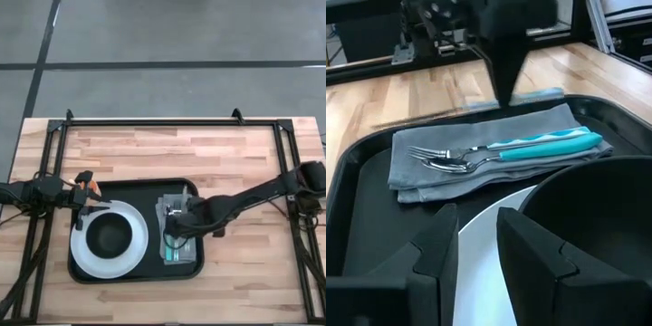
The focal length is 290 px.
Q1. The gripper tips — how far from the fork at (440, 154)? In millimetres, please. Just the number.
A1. 229

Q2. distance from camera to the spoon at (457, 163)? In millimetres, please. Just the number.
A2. 319

